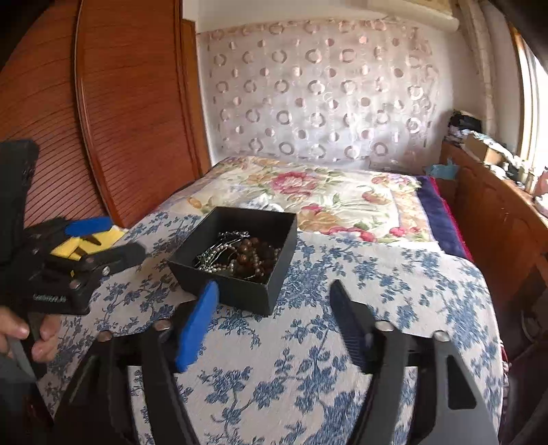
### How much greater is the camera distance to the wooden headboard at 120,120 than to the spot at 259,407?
0.56 m.

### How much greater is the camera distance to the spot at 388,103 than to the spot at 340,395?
1.31 m.

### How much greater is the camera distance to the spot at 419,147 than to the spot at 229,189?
0.41 m.

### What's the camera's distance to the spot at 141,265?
0.30 m.

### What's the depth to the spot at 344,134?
1.78 m.

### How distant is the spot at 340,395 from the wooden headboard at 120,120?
1.17 m.

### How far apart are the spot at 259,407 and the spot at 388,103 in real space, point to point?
2.14 m.

